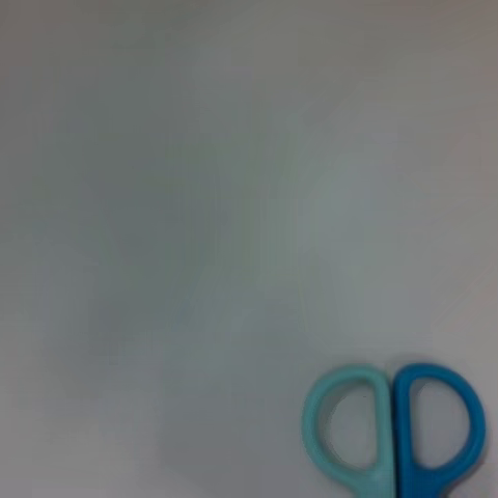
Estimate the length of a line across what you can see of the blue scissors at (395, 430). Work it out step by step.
Real size ≈ 5.3 cm
Edges: (302, 430), (485, 430)
Size in the image = 485 - 302 = 183 px
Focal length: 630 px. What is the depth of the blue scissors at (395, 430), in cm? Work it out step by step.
Depth = focal length × real size / size in the image = 630 × 5.3 / 183 = 18.2 cm
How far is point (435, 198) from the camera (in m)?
0.196
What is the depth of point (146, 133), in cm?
20.3
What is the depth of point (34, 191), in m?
0.202
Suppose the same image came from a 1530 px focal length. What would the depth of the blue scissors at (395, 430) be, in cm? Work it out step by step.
Depth = focal length × real size / size in the image = 1530 × 5.3 / 183 = 44.3 cm
